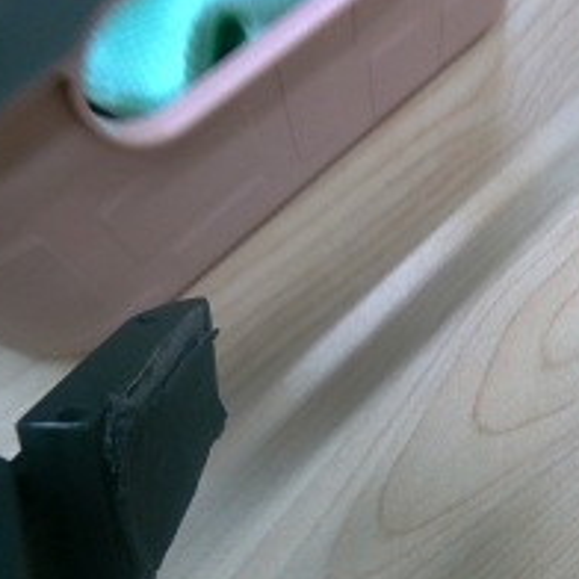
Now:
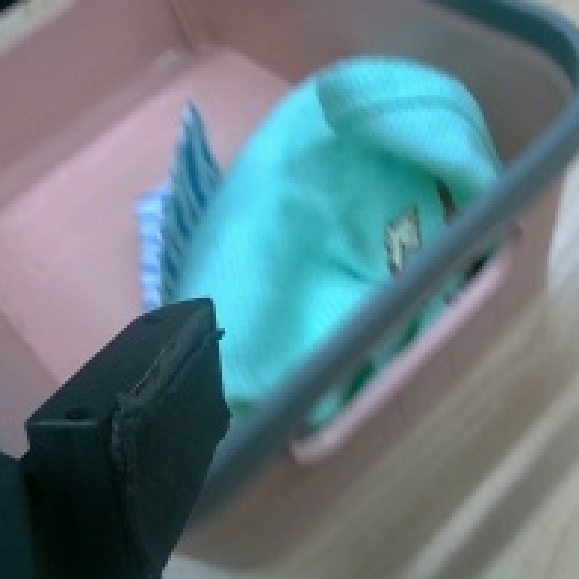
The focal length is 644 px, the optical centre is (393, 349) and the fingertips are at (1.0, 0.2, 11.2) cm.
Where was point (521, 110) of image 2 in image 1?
out of view
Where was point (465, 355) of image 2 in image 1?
[392, 95]
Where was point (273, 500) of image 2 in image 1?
[78, 219]
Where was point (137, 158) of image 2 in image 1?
out of view
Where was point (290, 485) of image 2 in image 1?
[99, 183]
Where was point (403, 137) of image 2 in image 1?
out of view
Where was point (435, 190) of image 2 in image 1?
out of view
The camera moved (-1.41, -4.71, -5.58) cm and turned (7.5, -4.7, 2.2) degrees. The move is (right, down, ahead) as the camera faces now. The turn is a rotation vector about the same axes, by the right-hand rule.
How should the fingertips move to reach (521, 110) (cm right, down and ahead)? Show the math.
In image 1: out of view, so can't triangulate
Depth ≈ 21.1 cm
Right of the camera = (x − centre x) × depth ÷ focal length = (521 − 393) × 21.1 ÷ 644 = 4.2 cm
Down from the camera = (y − centre y) × depth ÷ focal length = (110 − 349) × 21.1 ÷ 644 = -7.8 cm
From the fingertips = (right, down, depth) − fingertips = (4.2, -7.8, 21.1) − (1.0, 0.2, 11.2) = (3.2, -8.0, 9.9) cm
Between the fingers? no
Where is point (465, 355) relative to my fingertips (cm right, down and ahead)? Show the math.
In image 1: (392, 95)
Lens distortion: small
Corrected for the turn = (392, 95) rotated by (-7.5, 4.7, -2.2) degrees = (436, 187)
Disparity in y = 187 − 355 = -168 px
Pixels from centre = 187 − 349 = -162 px
Depth = (focal length × move down − pixels from centre × move ahead) ÷ disparity = (644 × (-4.71) − (-162) × (-5.58)) ÷ (-168) = (-3033.24 − 903.96) ÷ (-168) = -3937.2 ÷ (-168) = 23.4 cm
Right of the camera = (x − centre x) × depth ÷ focal length = (465 − 393) × 23.4 ÷ 644 = 2.6 cm
Down from the camera = (y − centre y) × depth ÷ focal length = (355 − 349) × 23.4 ÷ 644 = 0.2 cm
From the fingertips = (right, down, depth) − fingertips = (2.6, 0.2, 23.4) − (1.0, 0.2, 11.2) = (1.6, 0.0, 12.2) cm
Between the fingers? no
